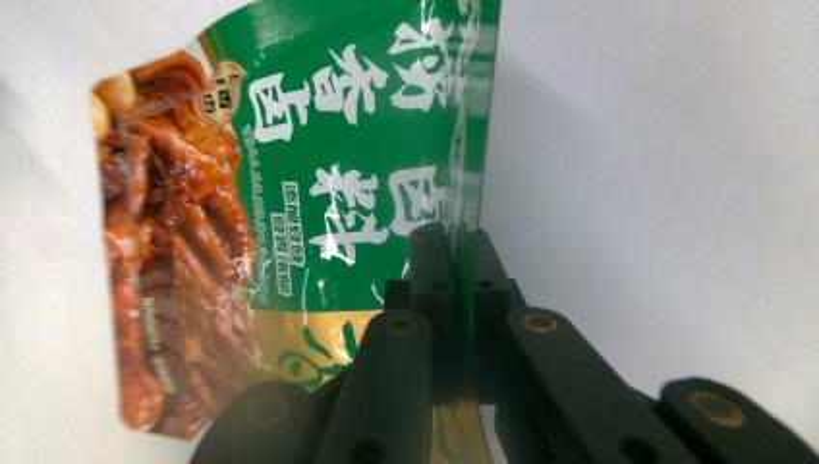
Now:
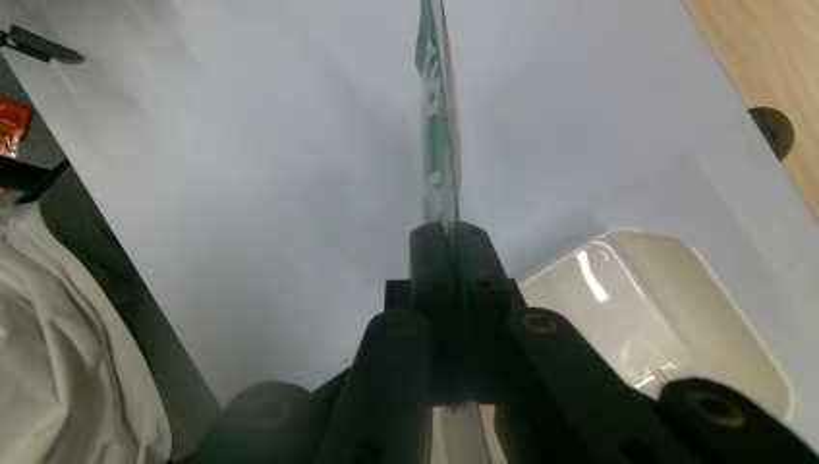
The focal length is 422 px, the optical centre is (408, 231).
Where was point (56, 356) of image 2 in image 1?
out of view
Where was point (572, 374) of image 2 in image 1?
on the gripper
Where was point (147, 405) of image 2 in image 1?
out of view
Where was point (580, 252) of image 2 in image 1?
out of view
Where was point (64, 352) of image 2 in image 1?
out of view
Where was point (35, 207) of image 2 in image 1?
out of view
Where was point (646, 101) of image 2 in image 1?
out of view
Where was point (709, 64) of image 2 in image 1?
out of view
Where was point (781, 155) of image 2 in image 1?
out of view
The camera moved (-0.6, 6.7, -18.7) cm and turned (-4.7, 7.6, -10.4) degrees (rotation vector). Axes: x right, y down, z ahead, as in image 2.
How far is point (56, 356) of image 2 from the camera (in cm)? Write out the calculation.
In image 1: out of view, so can't triangulate
Depth by eye ≈ 41.3 cm
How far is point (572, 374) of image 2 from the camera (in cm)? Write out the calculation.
In image 1: it moves with the camera, so can't triangulate
Depth by eye ≈ 5.9 cm
